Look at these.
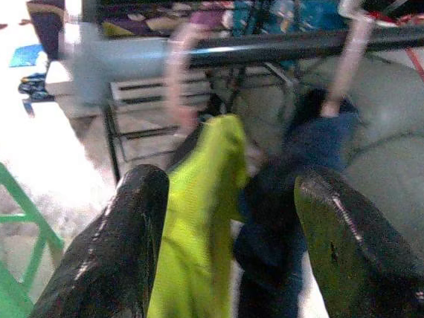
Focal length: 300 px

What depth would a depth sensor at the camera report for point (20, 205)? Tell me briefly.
About 0.806 meters from the camera.
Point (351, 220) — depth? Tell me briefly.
It's roughly 0.067 meters from the lens.
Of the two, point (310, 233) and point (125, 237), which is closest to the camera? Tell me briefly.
That's point (125, 237).
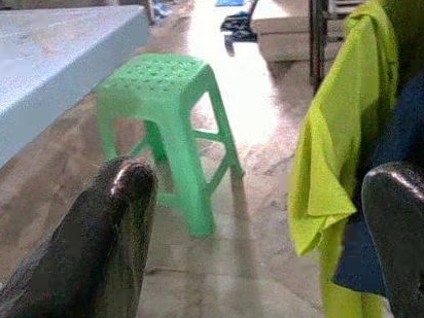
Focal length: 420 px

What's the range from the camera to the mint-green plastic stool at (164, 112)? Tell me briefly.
Approximately 1.007 meters.
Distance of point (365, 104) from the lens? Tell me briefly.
Roughly 0.419 meters from the viewpoint.
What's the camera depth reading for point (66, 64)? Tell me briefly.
Maybe 0.445 meters.
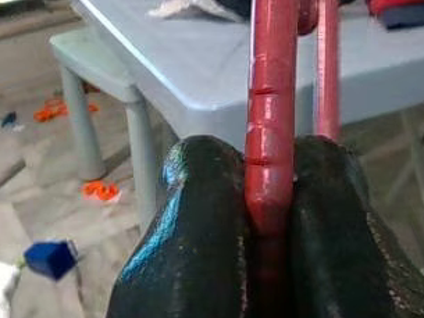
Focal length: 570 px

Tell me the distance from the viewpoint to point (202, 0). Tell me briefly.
Approximately 0.570 meters.
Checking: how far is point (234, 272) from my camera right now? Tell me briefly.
Estimated at 0.062 meters.
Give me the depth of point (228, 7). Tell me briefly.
About 0.546 meters.
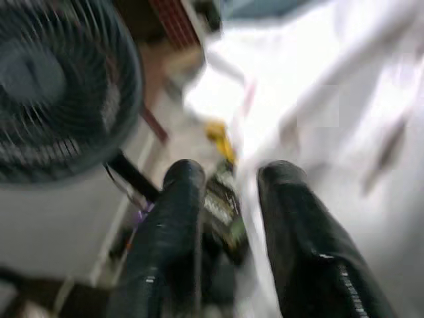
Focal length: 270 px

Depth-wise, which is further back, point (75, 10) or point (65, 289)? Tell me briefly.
Point (65, 289) is further.
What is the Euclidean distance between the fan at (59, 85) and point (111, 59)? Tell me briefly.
0.073 meters or so.
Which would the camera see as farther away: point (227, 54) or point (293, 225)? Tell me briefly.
Looks like point (227, 54).
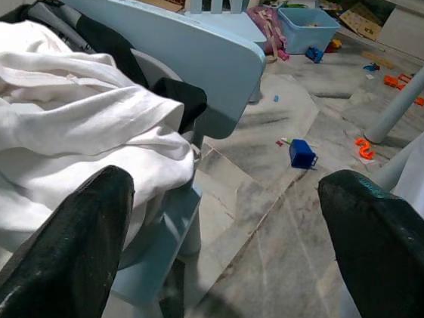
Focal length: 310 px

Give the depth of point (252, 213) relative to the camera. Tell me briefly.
It's about 1.023 meters away.
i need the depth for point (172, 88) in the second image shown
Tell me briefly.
I'd say 1.009 meters.
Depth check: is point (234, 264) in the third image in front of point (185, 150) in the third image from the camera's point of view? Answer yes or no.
yes
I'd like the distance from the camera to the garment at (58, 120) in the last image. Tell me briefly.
The depth is 0.285 meters.
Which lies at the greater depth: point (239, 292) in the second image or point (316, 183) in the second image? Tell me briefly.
Point (239, 292) in the second image is more distant.
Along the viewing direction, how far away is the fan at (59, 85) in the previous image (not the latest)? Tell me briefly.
Roughly 0.318 meters.
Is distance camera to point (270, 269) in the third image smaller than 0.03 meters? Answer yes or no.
no
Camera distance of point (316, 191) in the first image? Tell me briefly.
That's 0.083 meters.
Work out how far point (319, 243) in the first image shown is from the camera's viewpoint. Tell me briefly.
Its depth is about 0.082 meters.
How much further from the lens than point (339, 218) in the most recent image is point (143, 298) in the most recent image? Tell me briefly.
Approximately 0.455 meters.
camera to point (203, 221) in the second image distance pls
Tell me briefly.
Point (203, 221) in the second image sits about 1.154 meters away.
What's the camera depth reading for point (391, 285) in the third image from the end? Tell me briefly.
The depth is 0.061 meters.
